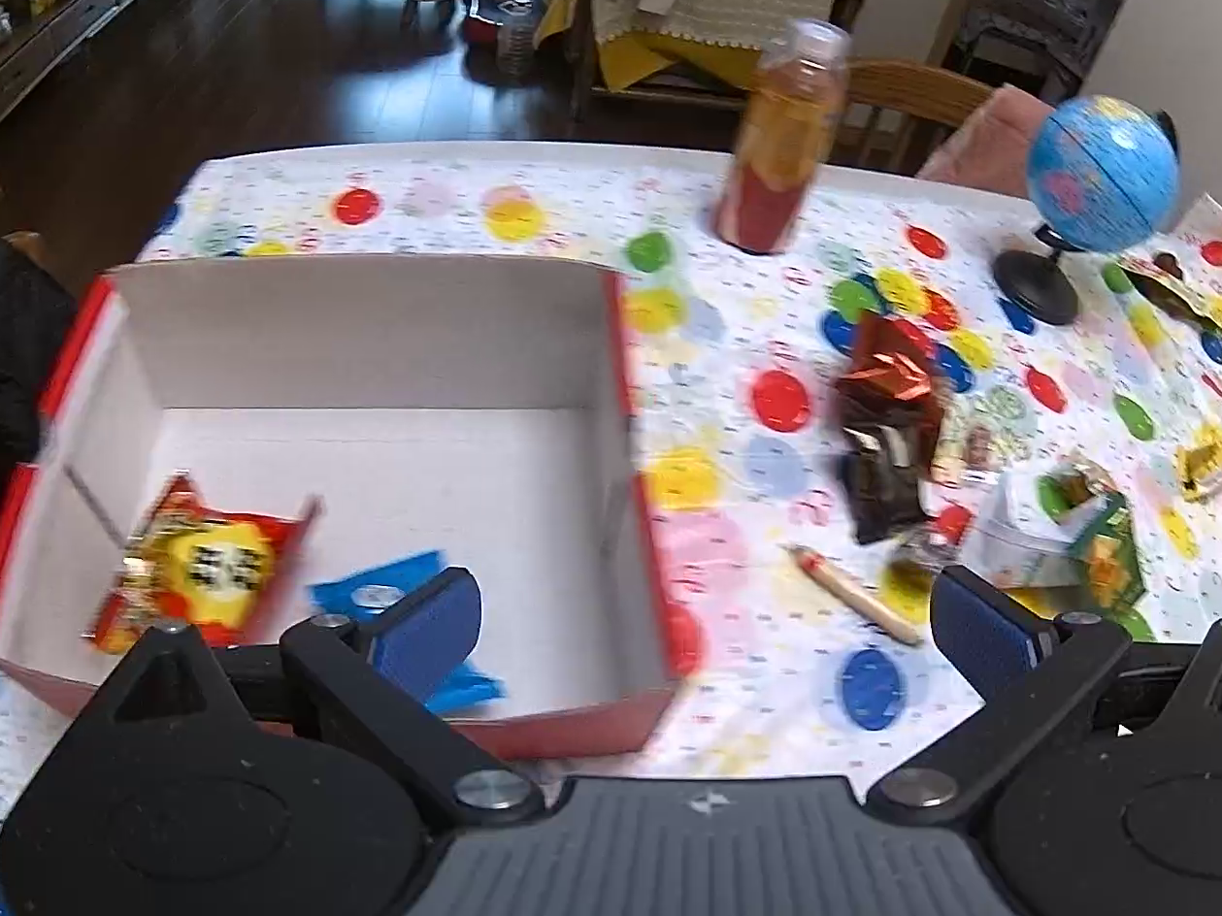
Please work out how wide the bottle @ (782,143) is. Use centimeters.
6.8 cm

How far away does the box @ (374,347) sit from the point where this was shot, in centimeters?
35.6 cm

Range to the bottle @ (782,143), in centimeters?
49.5 cm

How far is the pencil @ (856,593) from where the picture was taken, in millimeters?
377 mm

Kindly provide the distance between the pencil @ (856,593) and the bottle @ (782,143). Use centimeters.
31.2 cm

